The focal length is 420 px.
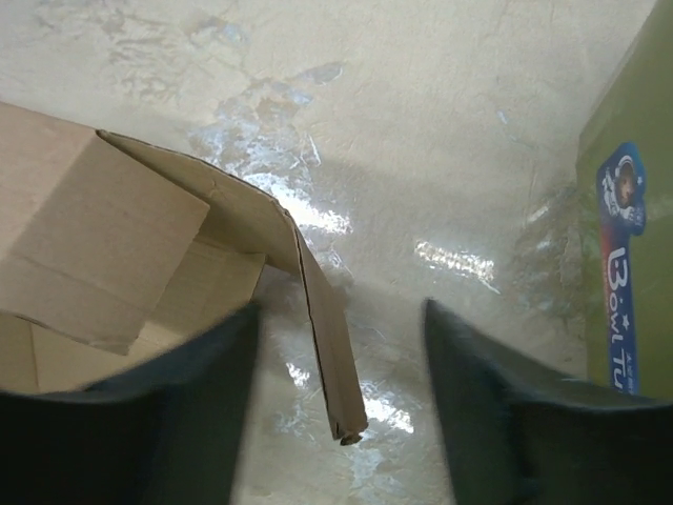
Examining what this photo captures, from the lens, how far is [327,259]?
0.25 m

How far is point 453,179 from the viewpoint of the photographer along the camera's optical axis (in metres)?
0.24

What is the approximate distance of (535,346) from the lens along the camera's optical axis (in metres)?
0.22

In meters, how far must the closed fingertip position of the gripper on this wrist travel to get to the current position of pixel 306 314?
0.11

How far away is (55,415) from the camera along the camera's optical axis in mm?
45

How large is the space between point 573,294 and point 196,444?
0.20 meters

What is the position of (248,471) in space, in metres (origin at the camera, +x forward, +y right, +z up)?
(0.248, -0.058, -0.129)

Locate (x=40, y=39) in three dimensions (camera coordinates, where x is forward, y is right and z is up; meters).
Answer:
(0.329, -0.245, 0.176)

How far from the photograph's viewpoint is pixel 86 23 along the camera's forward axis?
32.0 cm

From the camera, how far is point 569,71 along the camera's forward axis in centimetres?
23.4

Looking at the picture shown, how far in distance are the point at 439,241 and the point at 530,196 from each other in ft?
0.18

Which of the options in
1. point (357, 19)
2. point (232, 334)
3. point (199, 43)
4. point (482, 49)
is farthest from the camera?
point (199, 43)

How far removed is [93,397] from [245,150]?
233 mm

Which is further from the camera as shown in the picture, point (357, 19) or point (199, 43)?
point (199, 43)

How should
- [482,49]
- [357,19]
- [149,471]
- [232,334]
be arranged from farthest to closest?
[357,19] → [482,49] → [232,334] → [149,471]

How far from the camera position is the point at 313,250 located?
256mm

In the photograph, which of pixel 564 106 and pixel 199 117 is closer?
pixel 564 106

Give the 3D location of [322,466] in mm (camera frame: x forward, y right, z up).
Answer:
(239, -13, -121)

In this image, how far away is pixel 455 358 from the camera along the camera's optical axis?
0.349 feet

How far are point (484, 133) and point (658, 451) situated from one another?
0.22 m

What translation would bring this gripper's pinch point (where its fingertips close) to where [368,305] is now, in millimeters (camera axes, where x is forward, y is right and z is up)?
(95, 15, -10)

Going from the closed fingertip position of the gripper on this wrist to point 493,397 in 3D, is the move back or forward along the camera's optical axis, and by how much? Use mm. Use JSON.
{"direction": "back", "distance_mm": 70}

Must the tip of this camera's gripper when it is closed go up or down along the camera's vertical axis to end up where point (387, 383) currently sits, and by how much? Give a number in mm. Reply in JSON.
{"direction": "down", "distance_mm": 53}

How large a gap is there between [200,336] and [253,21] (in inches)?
10.18

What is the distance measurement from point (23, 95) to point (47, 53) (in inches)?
1.52

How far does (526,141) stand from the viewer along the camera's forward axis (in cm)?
23.4

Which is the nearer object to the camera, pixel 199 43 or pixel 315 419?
pixel 315 419
